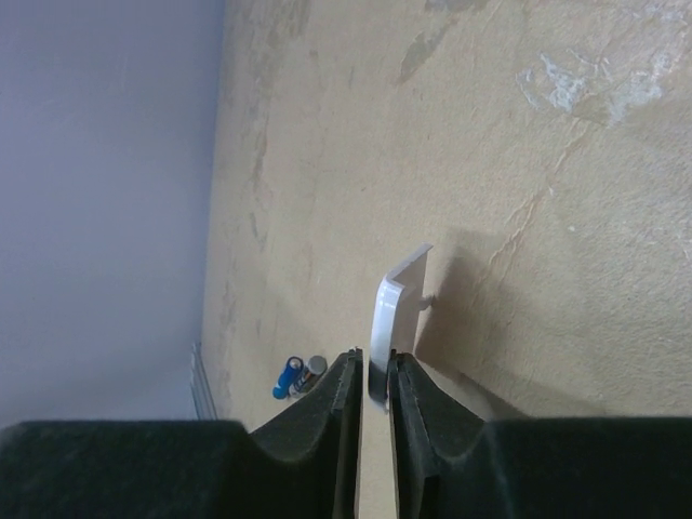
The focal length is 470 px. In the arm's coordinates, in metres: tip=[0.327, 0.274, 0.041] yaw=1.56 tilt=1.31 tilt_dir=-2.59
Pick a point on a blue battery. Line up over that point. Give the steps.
Blue battery: pixel (295, 364)
Spot straight below the gripper: (448, 347)
Error right in the image ≈ -0.151 m
Error up in the image ≈ -0.015 m
Image right, in the arm's axes = (cos(yaw), sin(yaw)) = (cos(1.56), sin(1.56)) = (0.011, 1.000)
Image up, in the arm's axes = (-sin(yaw), cos(yaw)) = (-1.000, 0.011)
Move = error right · image right + error up · image up = -0.151 · (0.011, 1.000) + (-0.015) · (-1.000, 0.011) = (0.013, -0.151) m
Goal = tip + move = (0.327, 0.274) + (0.013, -0.151) = (0.340, 0.123) m
Length of the move = √(0.013² + (-0.151)²) = 0.152 m
Lined up to begin with (within 0.02 m)? 0.152 ≥ 0.02, so no
